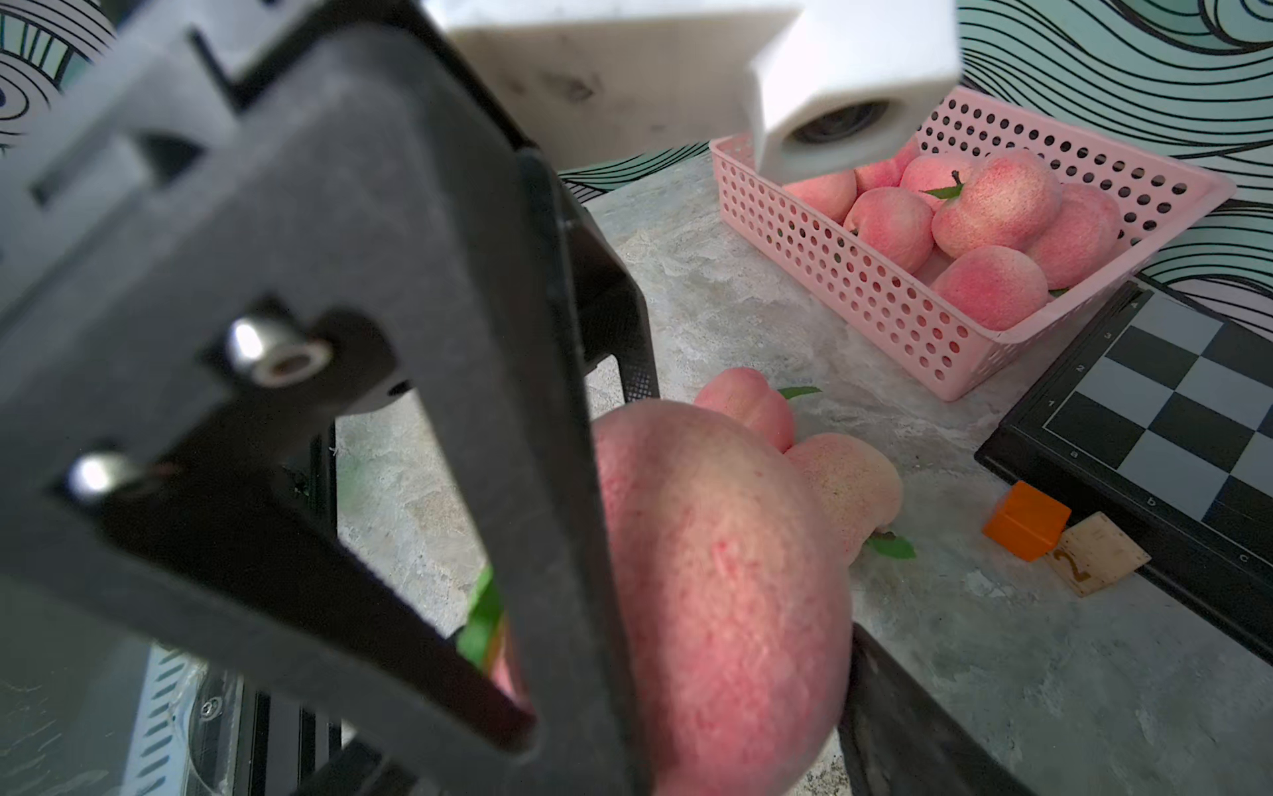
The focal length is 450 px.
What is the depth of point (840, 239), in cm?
37.3
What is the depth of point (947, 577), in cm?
28.0
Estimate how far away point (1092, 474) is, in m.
0.268
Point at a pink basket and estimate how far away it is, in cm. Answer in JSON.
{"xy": [861, 289], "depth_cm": 37.3}
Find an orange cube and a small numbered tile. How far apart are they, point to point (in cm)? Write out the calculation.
Orange cube: at (1026, 521), depth: about 27.0 cm
Small numbered tile: at (1095, 552), depth: about 25.4 cm
Offset in the image plane: about 2.9 cm
Depth offset = 27.0 - 25.4 = 1.6 cm
Straight-line distance = sqrt(offset in the image plane^2 + depth offset^2) = sqrt(2.9^2 + 1.6^2) = 3.3 cm
